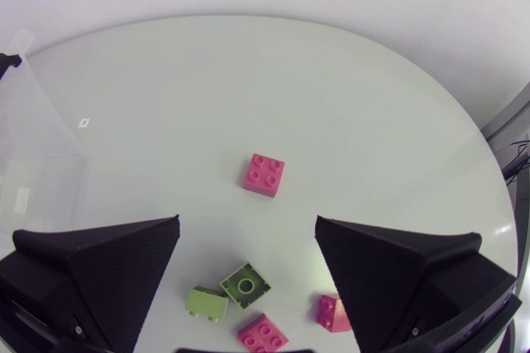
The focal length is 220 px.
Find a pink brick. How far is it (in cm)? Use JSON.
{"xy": [262, 179], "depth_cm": 20.3}
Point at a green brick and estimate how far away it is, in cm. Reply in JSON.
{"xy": [244, 285], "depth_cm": 16.5}
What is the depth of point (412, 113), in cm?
27.6
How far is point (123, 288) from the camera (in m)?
0.054
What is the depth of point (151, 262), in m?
0.075
